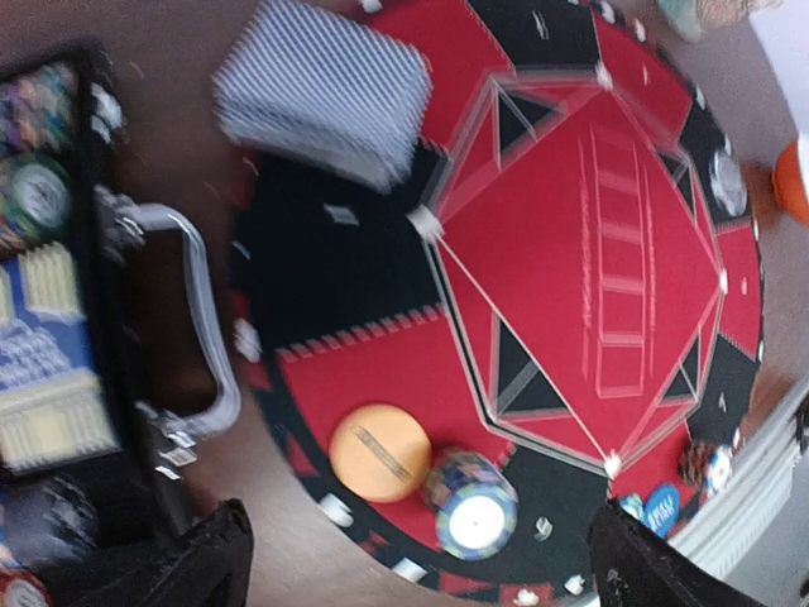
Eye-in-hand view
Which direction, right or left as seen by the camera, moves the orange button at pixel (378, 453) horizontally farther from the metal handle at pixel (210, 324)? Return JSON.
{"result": "right"}
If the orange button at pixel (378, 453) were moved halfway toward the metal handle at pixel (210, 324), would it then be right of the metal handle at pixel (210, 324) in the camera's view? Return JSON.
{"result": "yes"}
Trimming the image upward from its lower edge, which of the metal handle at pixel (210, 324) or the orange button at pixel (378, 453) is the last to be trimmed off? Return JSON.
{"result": "the metal handle"}
